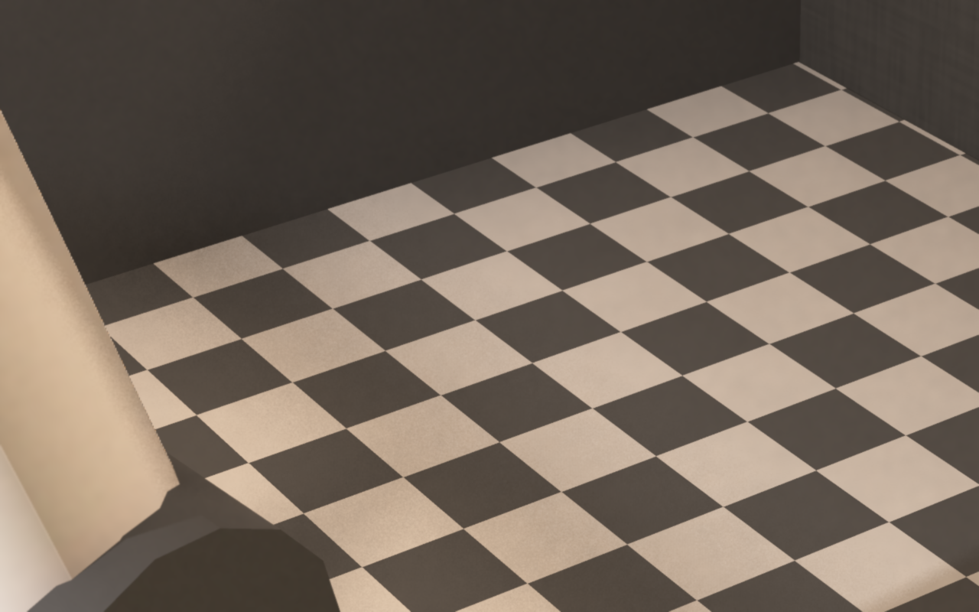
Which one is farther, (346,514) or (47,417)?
(346,514)

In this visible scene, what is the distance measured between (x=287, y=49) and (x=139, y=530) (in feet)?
2.14

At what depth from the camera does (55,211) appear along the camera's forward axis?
1.40 m

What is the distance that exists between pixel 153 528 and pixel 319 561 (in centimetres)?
5.3

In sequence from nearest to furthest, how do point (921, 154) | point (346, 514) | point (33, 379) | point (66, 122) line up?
point (33, 379) → point (346, 514) → point (66, 122) → point (921, 154)

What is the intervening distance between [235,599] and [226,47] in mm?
630

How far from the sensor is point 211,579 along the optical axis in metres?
0.81

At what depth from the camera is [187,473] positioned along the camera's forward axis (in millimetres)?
846

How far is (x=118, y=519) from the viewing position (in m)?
0.80

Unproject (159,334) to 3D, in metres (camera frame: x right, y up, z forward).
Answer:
(-0.153, -0.013, 1.381)

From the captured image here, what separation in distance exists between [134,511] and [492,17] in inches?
28.37

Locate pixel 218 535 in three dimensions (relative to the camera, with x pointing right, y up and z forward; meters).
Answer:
(-0.073, -0.062, 0.808)

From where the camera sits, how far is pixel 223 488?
1.26 metres

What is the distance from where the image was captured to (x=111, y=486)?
2.619 ft

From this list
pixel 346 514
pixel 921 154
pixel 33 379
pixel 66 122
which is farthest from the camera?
pixel 921 154

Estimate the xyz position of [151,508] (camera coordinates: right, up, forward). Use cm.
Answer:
(-9.2, -5.5, 81.4)

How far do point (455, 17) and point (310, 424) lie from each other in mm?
269

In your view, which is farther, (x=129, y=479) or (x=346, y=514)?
(x=346, y=514)

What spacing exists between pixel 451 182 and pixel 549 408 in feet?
0.75

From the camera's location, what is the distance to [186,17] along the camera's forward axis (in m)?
1.40

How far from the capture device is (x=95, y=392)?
2.581ft

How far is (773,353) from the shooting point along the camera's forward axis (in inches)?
53.01

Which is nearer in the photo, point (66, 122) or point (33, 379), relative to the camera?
point (33, 379)
